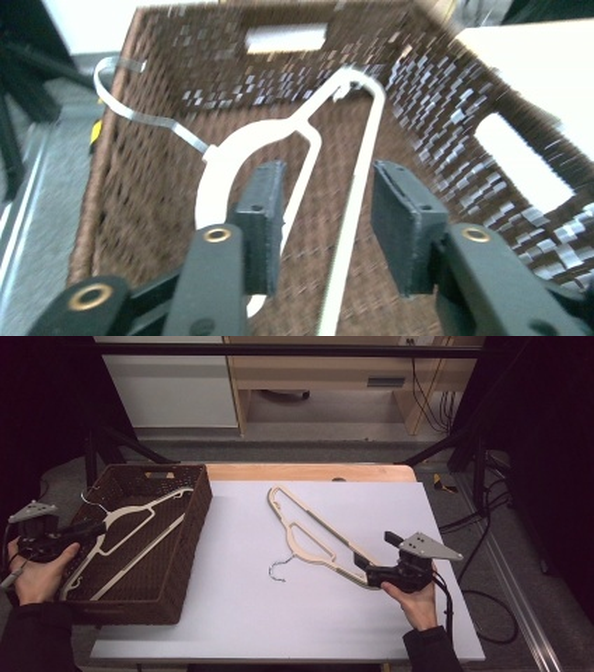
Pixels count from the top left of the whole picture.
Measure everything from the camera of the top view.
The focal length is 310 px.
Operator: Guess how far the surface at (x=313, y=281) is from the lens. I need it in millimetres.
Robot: around 234 mm
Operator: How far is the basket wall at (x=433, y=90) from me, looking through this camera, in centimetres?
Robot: around 28.8 cm
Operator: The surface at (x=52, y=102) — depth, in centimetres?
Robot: around 105.8 cm
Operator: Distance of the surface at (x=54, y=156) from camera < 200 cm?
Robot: yes
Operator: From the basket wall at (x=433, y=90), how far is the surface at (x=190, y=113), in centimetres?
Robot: around 25.0 cm
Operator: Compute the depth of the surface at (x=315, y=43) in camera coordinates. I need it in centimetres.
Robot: around 31.4 cm
